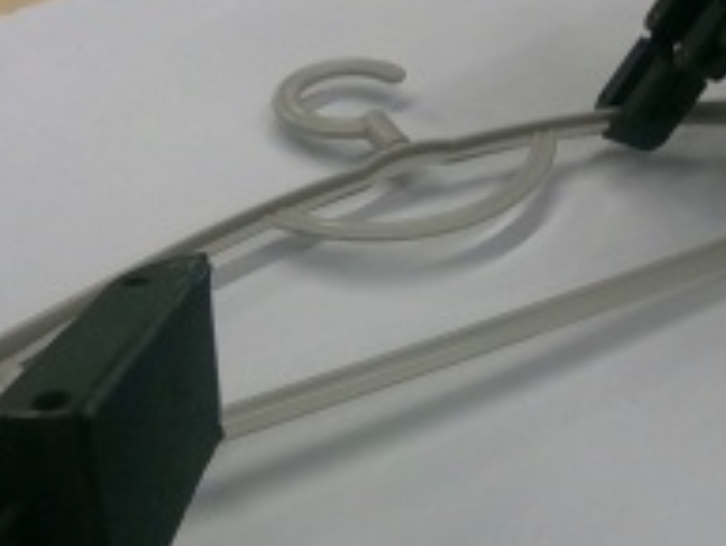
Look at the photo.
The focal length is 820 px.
What's the 3D distance the spot at pixel (528, 69) to the spot at pixel (35, 242)?
(a) 1.2 inches
(b) 2.4 inches
(c) 9.5 inches
(d) 4.8 inches
=> c
Which has the larger distance to the camera, the spot at pixel (35, 242) or the spot at pixel (528, 69)?
(a) the spot at pixel (528, 69)
(b) the spot at pixel (35, 242)
=> a
Who is nearer to the camera, the spot at pixel (220, 513) or the spot at pixel (276, 16)?
(a) the spot at pixel (276, 16)
(b) the spot at pixel (220, 513)
=> b
distance camera the spot at pixel (483, 28)
(a) 11.4 inches
(b) 25.6 inches
(c) 38.4 inches
(d) 17.1 inches
=> d
